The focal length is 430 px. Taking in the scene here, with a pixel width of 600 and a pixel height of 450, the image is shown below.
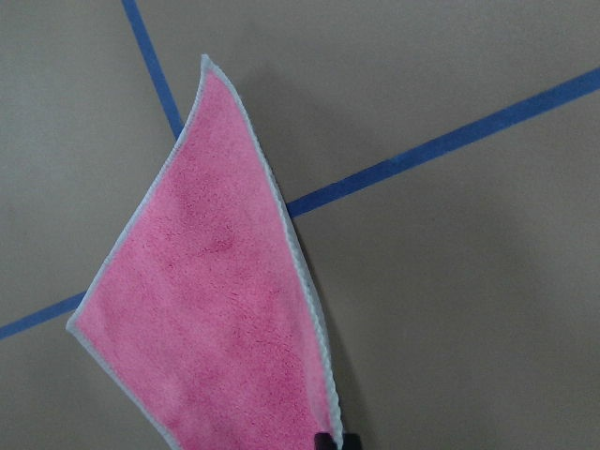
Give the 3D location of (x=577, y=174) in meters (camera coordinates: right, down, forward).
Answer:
(0.141, -0.025, 0.220)

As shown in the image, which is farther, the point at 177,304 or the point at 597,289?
the point at 177,304

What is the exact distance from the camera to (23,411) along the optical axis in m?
0.371

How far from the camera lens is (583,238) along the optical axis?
22.1cm

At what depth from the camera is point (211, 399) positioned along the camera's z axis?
29.8 cm

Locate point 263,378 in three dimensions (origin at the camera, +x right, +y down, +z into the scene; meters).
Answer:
(-0.024, 0.101, 0.282)

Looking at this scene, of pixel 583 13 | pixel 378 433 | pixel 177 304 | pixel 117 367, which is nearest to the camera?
pixel 583 13

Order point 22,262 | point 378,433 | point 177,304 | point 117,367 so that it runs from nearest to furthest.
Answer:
point 378,433 → point 177,304 → point 117,367 → point 22,262

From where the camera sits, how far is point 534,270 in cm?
23.0

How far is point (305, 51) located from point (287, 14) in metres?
0.026

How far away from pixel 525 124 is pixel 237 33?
0.590ft

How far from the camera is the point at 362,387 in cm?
26.7

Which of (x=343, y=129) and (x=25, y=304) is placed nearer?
(x=343, y=129)

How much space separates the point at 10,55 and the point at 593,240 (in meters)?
0.426

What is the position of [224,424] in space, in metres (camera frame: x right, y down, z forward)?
(-0.052, 0.138, 0.296)

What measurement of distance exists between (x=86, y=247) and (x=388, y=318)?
0.232 metres

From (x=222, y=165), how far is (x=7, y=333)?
0.259m

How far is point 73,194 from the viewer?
0.333 m

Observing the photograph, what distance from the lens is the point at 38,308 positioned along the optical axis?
35.5 cm

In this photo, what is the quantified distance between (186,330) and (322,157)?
0.501 feet

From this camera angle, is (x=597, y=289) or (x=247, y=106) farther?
(x=247, y=106)

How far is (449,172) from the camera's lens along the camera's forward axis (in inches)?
9.46

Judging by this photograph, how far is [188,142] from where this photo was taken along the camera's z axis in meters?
0.288
